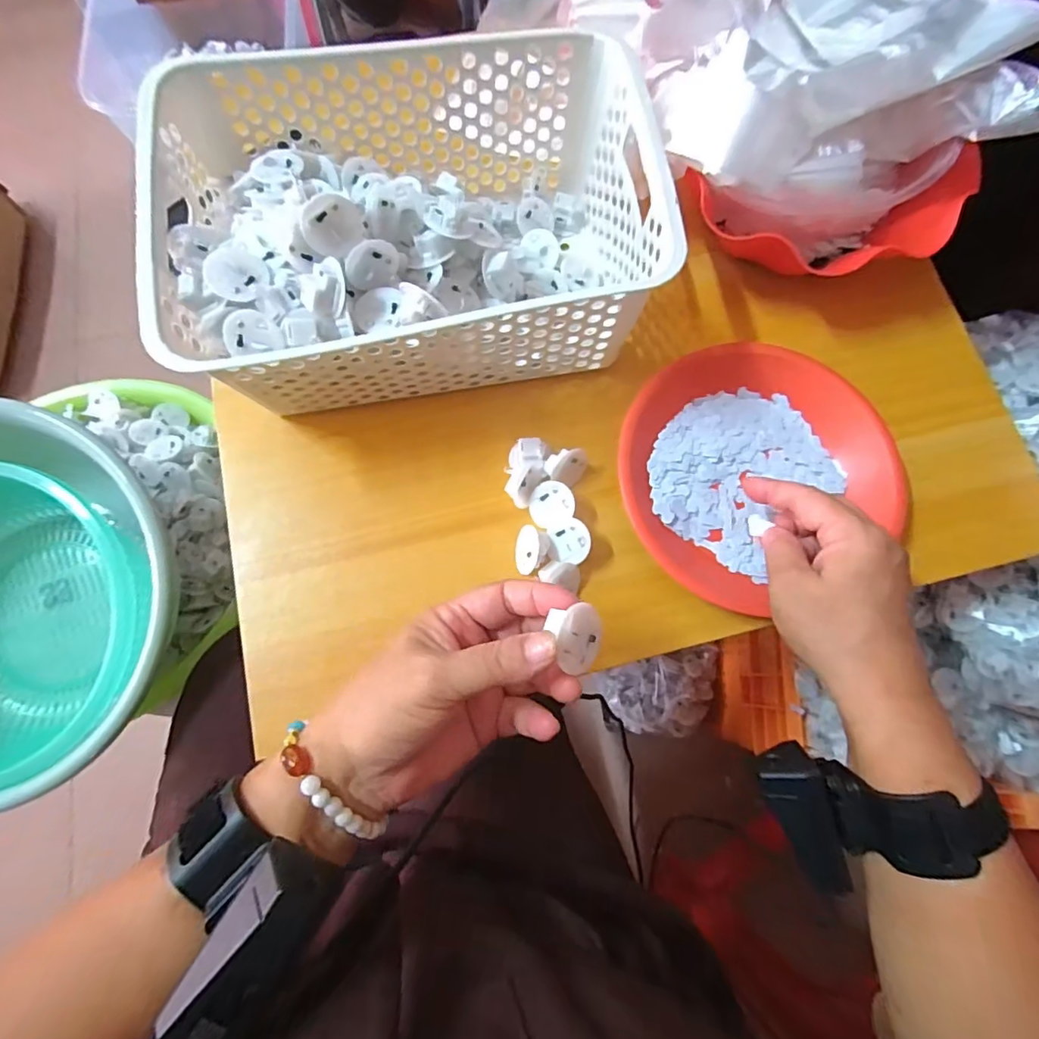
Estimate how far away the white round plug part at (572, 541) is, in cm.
36.9
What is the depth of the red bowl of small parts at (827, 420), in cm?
37.7
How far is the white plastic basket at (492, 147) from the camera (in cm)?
36.6
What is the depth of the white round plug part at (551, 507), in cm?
37.4
